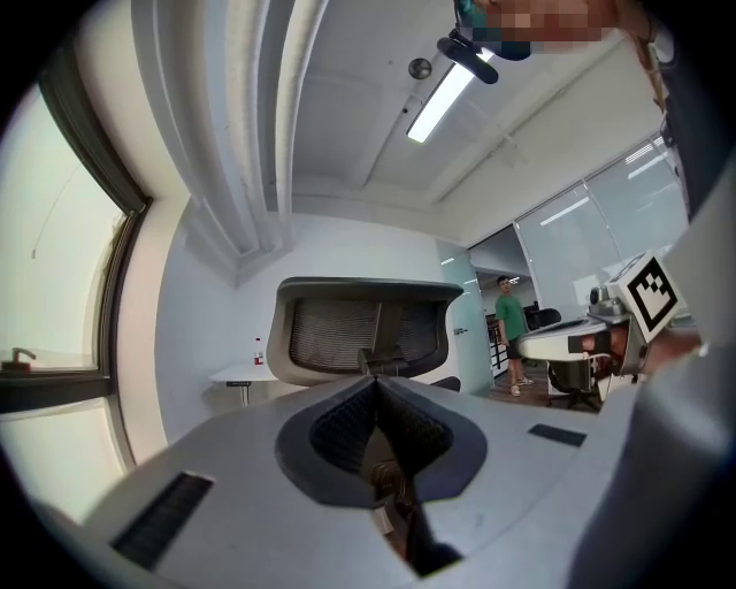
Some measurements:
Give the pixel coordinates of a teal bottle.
Not in frame.
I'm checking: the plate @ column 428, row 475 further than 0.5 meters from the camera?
Not in frame.
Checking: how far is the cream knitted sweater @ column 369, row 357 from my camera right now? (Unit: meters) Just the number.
Cream knitted sweater not visible.
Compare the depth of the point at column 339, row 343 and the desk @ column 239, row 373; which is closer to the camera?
point at column 339, row 343
